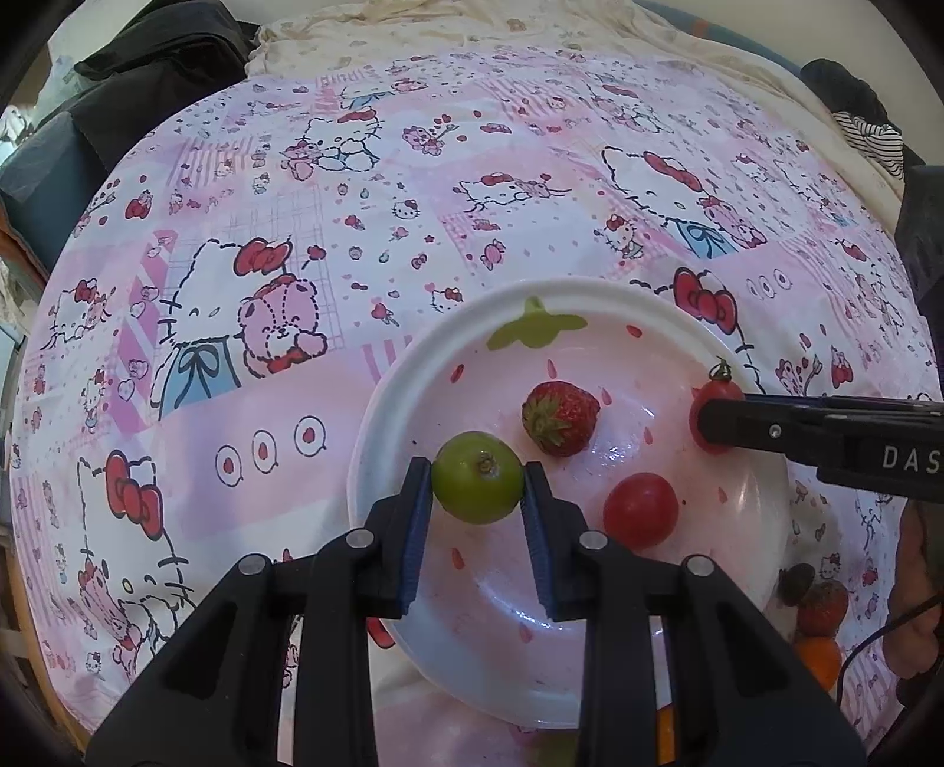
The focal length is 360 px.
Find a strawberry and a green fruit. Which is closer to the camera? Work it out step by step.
Strawberry: pixel (559, 413), depth ≈ 14.0 cm
Green fruit: pixel (477, 472), depth ≈ 10.4 cm
Depths: 10.4 < 14.0
Answer: green fruit
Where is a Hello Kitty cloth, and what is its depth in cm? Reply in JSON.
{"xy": [234, 294], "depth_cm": 16.7}
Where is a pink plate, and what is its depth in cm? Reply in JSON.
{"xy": [477, 629], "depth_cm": 11.4}
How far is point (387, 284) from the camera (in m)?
0.176
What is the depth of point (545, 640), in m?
0.115
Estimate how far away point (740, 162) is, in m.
0.275
